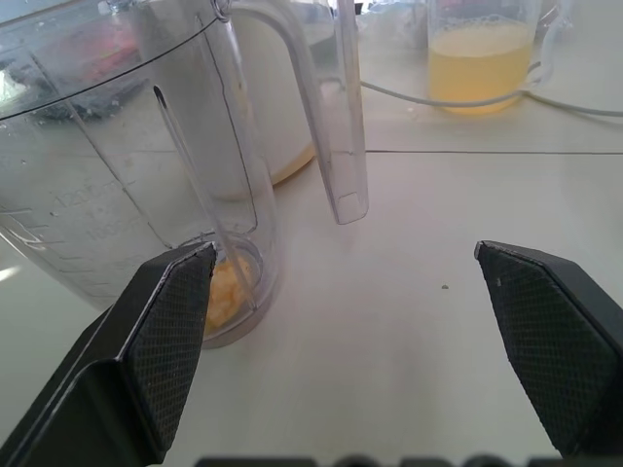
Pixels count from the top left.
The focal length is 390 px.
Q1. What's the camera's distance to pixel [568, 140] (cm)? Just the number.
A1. 28.6

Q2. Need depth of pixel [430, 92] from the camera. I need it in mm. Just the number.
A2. 362

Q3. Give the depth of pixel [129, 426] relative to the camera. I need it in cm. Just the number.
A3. 6.2

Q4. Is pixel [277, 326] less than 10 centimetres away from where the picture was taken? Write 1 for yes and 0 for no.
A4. 0

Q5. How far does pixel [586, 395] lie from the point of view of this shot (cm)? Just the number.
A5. 6.2

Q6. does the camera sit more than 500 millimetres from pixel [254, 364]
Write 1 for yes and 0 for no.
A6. 0

